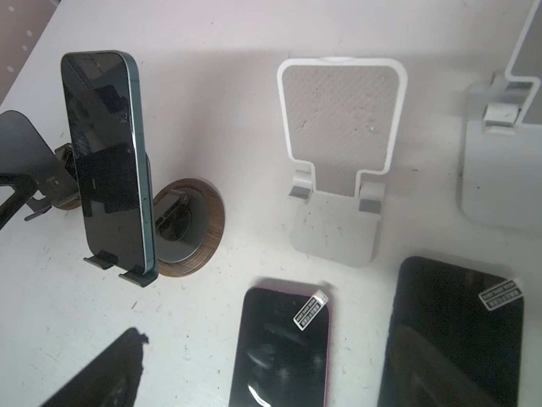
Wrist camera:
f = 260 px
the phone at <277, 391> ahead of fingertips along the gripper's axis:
0.048 metres
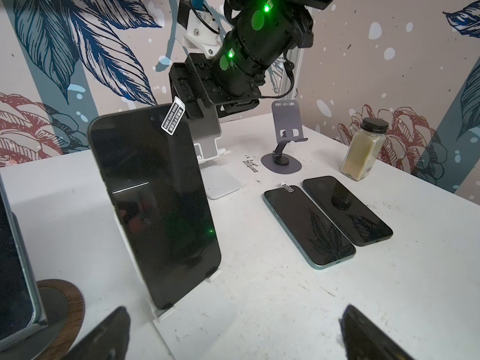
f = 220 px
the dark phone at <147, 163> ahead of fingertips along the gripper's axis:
0.090 metres
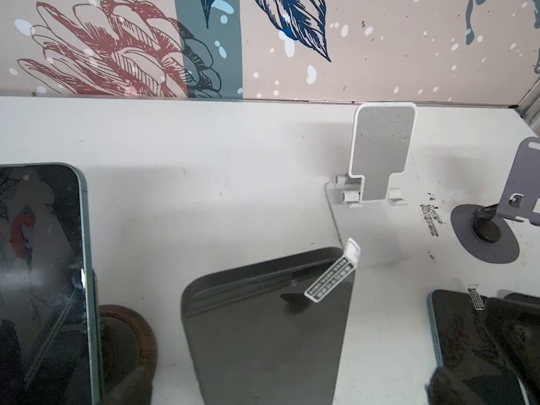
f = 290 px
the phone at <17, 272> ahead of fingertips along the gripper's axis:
0.071 metres
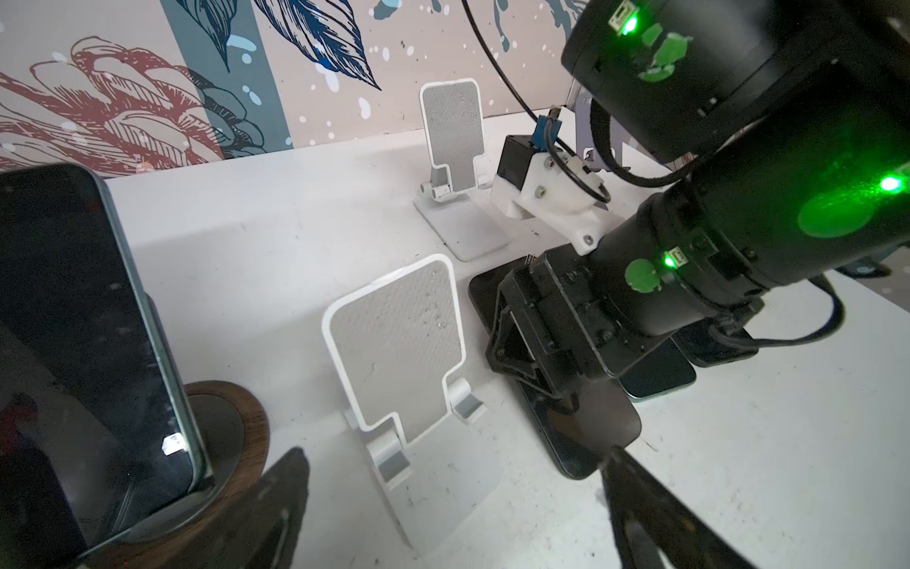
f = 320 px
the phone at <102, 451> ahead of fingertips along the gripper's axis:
0.025 metres
